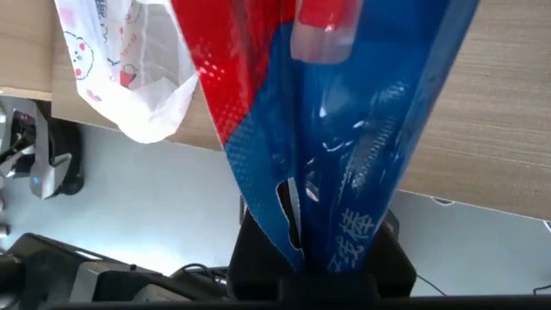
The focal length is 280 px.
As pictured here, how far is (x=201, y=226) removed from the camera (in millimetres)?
1463

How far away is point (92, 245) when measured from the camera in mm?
1861

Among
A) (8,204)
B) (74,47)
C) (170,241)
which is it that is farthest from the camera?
(8,204)

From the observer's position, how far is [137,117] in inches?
19.23

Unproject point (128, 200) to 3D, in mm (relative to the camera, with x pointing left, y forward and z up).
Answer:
(888, 1690, -278)

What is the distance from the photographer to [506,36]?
329 mm

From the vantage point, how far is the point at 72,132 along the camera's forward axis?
1.750 meters

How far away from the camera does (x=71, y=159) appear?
177.3 cm

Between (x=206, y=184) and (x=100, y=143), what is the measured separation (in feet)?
2.878

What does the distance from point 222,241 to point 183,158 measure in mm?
475

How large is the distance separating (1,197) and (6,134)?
951 mm

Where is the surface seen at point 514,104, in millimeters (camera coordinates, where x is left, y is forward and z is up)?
(-282, 330, 59)

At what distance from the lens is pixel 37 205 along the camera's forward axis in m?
2.147

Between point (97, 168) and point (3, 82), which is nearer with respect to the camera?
point (3, 82)

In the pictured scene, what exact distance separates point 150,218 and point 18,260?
114.6 cm

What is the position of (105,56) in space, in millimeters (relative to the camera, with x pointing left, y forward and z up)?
(302, 495, 174)

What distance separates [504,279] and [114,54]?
1.321 m

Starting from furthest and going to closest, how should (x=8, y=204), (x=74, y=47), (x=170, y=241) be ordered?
1. (x=8, y=204)
2. (x=170, y=241)
3. (x=74, y=47)

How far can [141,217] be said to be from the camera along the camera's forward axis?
1649 millimetres

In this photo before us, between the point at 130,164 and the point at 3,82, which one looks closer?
the point at 3,82

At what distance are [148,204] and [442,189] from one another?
5.222 ft

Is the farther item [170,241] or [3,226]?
[3,226]

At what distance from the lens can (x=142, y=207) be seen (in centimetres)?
164.1
